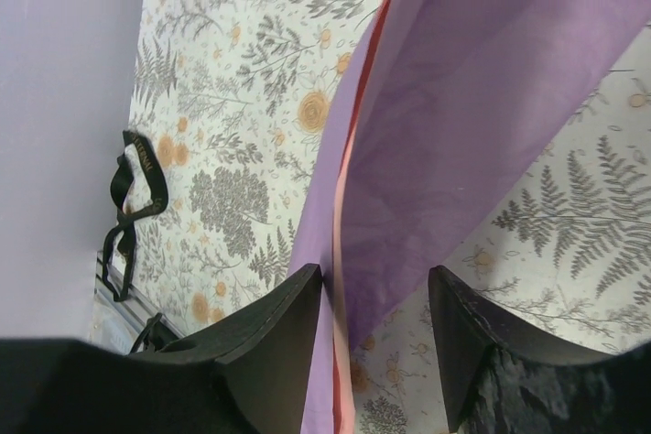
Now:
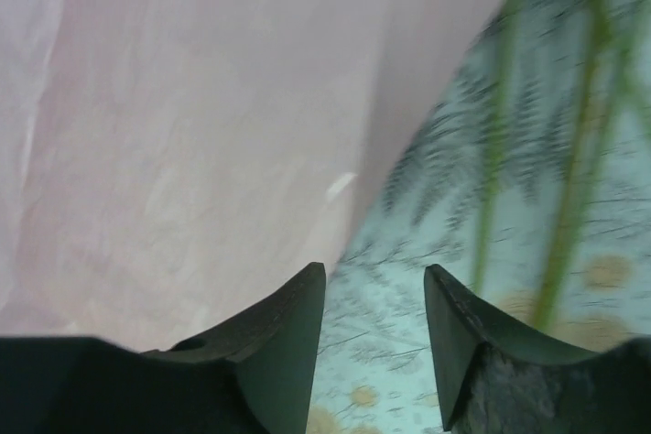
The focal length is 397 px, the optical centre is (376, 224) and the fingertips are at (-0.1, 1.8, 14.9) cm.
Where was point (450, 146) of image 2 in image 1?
out of view
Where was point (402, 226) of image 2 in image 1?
[584, 289]
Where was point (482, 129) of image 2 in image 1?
out of view
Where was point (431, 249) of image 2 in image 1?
[612, 316]
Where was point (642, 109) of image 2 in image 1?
out of view
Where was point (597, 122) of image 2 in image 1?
out of view
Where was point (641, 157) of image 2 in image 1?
out of view
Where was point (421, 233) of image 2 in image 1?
[603, 299]
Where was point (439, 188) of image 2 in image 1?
[632, 262]
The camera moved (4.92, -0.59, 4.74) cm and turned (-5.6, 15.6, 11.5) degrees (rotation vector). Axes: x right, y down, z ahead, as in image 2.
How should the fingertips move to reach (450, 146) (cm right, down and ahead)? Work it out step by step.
In image 1: out of view, so can't triangulate
Estimated depth ~ 21.6 cm
Right of the camera = (x - centre x) * depth / focal length = (450 - 376) * 21.6 / 397 = 4.0 cm
Down from the camera = (y - centre y) * depth / focal length = (146 - 224) * 21.6 / 397 = -4.2 cm
Offset = (right, down, depth) - fingertips = (4.0, -4.2, 21.6) - (-0.1, 1.8, 14.9) = (4.1, -6.0, 6.7) cm
Would closing now pinch that exact spot? no
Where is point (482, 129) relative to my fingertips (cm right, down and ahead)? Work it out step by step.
In image 1: out of view, so can't triangulate
Estimated depth ~ 20.9 cm
Right of the camera = (x - centre x) * depth / focal length = (482 - 376) * 20.9 / 397 = 5.6 cm
Down from the camera = (y - centre y) * depth / focal length = (129 - 224) * 20.9 / 397 = -5.0 cm
Offset = (right, down, depth) - fingertips = (5.6, -5.0, 20.9) - (-0.1, 1.8, 14.9) = (5.7, -6.8, 6.0) cm
Would closing now pinch that exact spot? no
